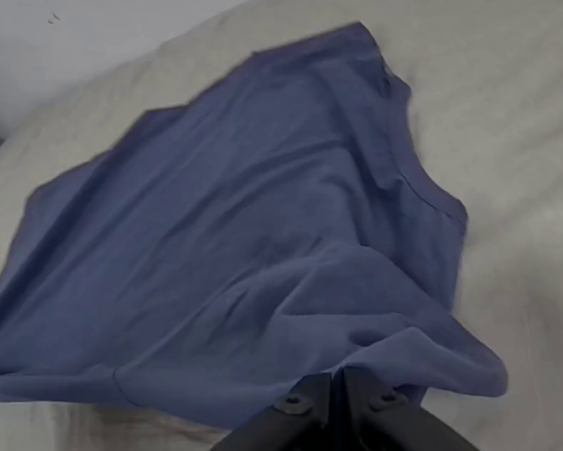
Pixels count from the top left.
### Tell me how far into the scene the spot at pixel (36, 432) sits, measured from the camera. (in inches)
The camera is 13 inches from the spot at pixel (36, 432).

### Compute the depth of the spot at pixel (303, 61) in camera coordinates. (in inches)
It's roughly 19 inches from the lens.

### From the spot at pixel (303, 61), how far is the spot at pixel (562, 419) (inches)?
Around 18 inches.

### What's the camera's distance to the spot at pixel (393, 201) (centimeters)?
Close to 29 centimeters.

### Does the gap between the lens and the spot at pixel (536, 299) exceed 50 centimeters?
No.

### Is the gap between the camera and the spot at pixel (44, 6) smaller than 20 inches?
No.

